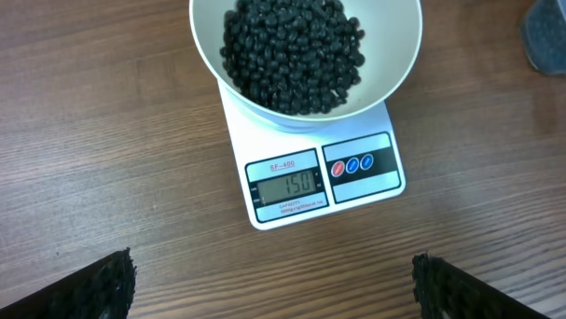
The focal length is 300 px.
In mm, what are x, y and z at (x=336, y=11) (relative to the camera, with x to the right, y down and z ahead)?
(49, -135, 278)

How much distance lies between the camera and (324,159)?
281 millimetres

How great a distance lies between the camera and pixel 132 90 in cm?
30.1

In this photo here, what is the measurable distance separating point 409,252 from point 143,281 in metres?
0.251

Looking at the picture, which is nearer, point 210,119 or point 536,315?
point 536,315

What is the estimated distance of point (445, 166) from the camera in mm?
311

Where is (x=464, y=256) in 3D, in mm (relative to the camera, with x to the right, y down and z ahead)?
(180, 96, 296)

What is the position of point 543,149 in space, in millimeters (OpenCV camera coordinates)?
(281, -11, 324)

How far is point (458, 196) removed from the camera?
12.07 inches

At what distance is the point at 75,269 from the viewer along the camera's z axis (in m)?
0.267

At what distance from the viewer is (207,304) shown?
270 mm

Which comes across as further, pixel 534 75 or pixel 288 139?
pixel 534 75

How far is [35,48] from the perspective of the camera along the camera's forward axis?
30.2 centimetres

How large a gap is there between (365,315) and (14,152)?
0.363 meters

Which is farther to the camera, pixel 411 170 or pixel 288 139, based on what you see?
pixel 411 170

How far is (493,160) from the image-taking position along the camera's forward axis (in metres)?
0.317

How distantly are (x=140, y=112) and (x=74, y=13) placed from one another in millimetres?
130

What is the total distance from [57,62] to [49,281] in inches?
8.21

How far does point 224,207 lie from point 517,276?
0.297 meters

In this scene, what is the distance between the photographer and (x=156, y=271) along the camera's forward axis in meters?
0.271

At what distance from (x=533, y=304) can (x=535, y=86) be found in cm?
23.2

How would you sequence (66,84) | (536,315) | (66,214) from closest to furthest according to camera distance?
(536,315)
(66,214)
(66,84)

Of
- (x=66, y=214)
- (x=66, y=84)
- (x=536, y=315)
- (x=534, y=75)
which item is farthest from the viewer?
(x=534, y=75)
